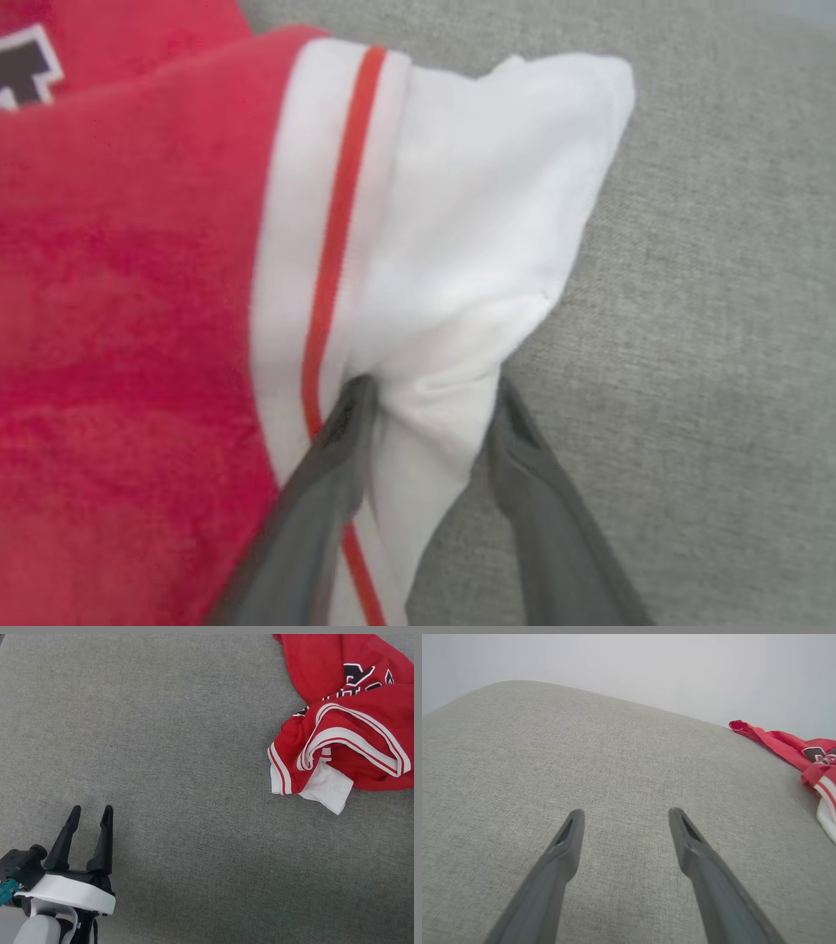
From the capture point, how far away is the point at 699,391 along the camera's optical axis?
4.88 inches

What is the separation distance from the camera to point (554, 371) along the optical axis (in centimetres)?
12.1

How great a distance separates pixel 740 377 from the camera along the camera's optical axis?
0.13 metres

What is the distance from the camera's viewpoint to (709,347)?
0.416 ft

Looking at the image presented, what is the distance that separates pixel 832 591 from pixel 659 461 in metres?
0.07

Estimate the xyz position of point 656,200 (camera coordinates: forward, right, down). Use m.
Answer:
(0.135, 0.075, -0.036)

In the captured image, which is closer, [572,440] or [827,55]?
[572,440]

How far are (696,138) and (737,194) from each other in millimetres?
23

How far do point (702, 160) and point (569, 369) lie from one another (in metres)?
0.09

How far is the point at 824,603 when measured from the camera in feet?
0.39

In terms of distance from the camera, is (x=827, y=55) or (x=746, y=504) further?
(x=827, y=55)

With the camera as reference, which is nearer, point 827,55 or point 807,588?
point 807,588

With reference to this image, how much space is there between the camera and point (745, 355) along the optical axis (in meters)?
0.13

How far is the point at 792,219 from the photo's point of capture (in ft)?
0.46

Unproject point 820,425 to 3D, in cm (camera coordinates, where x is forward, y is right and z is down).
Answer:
(12.6, 12.2, 3.4)

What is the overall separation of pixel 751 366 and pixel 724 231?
43mm

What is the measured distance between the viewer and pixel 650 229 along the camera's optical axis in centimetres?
13.3

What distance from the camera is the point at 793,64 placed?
153mm

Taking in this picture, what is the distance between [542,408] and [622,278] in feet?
0.15

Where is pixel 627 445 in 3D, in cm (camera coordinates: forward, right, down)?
(11.9, 5.8, 3.7)

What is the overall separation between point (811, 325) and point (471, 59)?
138 mm
